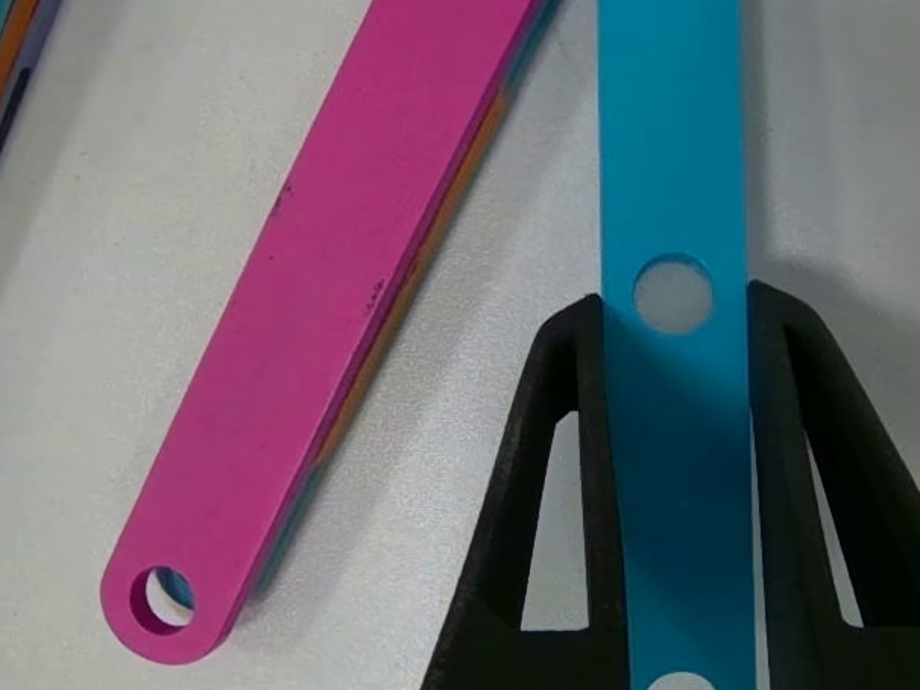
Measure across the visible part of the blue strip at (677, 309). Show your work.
True size ≈ 1.7 cm
Endpoints: (606, 311), (744, 308)
Size in pixels = sqrt((744 - 606)^2 + (311 - 308)^2) = 138 px
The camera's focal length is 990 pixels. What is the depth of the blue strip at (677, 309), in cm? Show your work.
Depth = focal length * true size / size in pixels = 990 * 1.7 / 138 = 12.2 cm
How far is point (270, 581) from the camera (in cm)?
14.6
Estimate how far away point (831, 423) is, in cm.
11.1
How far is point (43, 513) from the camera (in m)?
0.151
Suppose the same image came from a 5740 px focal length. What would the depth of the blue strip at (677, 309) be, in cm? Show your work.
Depth = focal length * true size / size in pixels = 5740 * 1.7 / 138 = 70.7 cm
